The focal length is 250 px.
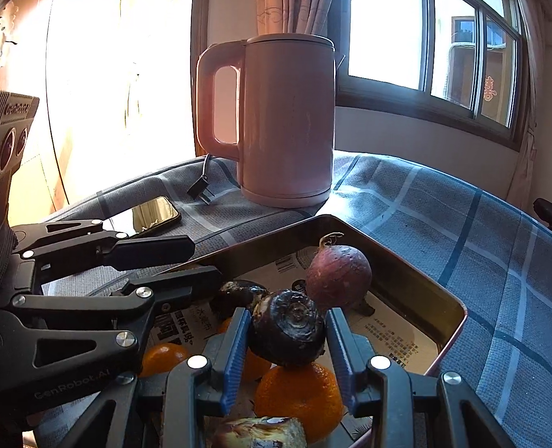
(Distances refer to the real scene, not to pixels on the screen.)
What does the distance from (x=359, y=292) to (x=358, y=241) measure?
1.95 inches

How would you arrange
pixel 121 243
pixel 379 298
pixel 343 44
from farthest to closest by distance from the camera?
pixel 343 44
pixel 379 298
pixel 121 243

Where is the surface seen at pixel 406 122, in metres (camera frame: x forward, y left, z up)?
(1.077, -0.657, 0.538)

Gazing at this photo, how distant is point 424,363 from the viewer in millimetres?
131

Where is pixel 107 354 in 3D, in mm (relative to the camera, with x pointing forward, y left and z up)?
(59, 56, -41)

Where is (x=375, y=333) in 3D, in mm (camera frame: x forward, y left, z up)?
(161, -74, -80)

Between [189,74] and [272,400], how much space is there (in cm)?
107.8

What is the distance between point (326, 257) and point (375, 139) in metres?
1.13

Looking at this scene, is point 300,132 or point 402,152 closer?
point 300,132

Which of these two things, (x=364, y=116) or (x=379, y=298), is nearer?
(x=379, y=298)

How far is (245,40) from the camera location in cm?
25.0

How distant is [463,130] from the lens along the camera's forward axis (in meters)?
1.14

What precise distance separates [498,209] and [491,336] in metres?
0.20

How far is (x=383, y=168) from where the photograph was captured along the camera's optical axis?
35.4 cm

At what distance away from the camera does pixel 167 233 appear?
277 millimetres

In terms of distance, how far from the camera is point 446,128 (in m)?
1.12

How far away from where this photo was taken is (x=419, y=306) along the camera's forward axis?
15.5cm

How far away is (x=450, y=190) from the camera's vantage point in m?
0.29

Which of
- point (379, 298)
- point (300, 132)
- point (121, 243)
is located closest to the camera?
point (121, 243)

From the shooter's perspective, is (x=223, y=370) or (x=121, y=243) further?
(x=121, y=243)

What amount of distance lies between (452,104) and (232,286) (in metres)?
1.65

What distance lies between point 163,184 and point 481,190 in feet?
1.58

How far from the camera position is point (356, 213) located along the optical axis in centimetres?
29.7
